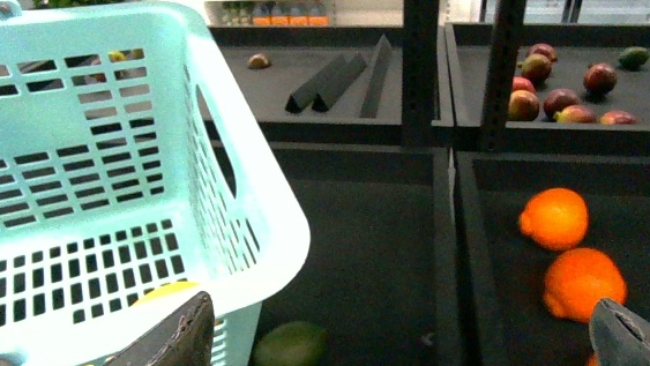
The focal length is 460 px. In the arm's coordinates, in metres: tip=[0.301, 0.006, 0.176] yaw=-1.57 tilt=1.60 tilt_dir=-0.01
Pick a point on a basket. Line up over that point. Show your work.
Basket: at (116, 203)
Where the gripper would land: below the image
Offset right in the image ≈ -0.248 m
Offset up in the image ≈ 0.308 m
Image right, in the arm's axes = (cos(yaw), sin(yaw)) = (cos(-1.57), sin(-1.57)) = (0.001, -1.000)
Image up, in the arm's axes = (-sin(yaw), cos(yaw)) = (1.000, 0.001)
Move = offset right × image right + offset up × image up = -0.248 × (0.001, -1.000) + 0.308 × (1.000, 0.001) = (0.308, 0.248) m
New position = tip + move = (0.301, 0.006) + (0.308, 0.248) = (0.609, 0.254) m
Length of the move = √(0.308² + 0.248²) = 0.395 m
Lined up already (within 0.02 m)? 0.395 ≥ 0.02, so no
